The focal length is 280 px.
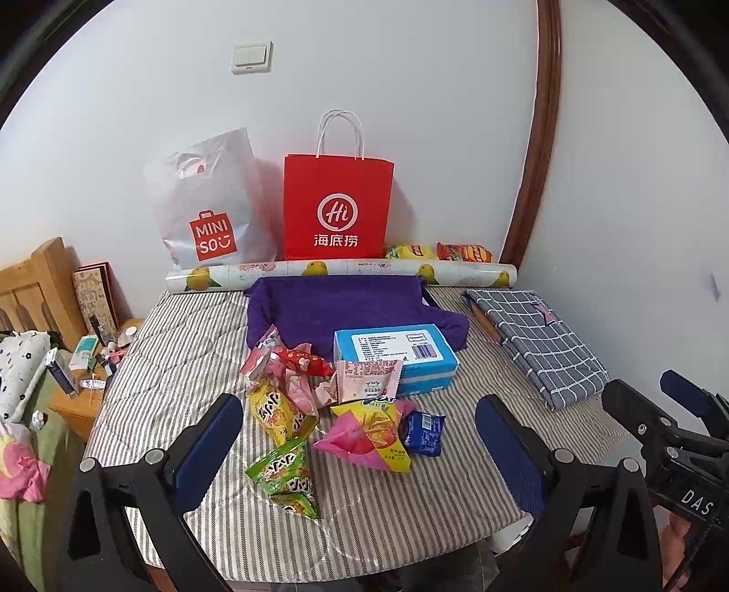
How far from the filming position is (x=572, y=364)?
0.429 metres

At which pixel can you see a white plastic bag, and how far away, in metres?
(210,214), 0.469 metres

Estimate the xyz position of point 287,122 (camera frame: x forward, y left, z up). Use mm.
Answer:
(506, 161, 436)

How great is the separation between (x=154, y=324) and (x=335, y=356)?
36.1cm

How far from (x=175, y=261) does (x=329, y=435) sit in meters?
0.509

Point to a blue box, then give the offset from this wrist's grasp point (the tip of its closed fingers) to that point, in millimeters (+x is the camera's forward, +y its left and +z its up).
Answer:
(395, 353), offset (229, -48, -13)

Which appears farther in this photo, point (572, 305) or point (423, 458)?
point (572, 305)

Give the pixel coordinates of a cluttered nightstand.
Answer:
(87, 378)

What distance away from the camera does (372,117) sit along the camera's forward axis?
0.535 meters

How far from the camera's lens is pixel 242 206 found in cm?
48.1

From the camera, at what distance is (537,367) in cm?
39.1

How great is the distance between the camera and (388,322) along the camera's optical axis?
51.0 cm

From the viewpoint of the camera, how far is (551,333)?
51.2 cm

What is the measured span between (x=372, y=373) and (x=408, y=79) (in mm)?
660

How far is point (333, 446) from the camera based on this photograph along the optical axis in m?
0.265

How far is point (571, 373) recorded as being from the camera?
1.344 ft

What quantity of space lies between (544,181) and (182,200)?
94.5 cm

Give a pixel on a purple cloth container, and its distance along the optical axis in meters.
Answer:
[346,310], 0.532 meters

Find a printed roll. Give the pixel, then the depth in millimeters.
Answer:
(342,271), 577 millimeters

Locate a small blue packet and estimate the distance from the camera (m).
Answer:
(424, 433), 0.305 m

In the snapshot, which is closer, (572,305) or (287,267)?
(287,267)

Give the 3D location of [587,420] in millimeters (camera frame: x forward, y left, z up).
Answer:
(337, -395, -180)

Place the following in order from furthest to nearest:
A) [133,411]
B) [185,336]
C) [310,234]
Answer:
[310,234] > [185,336] > [133,411]
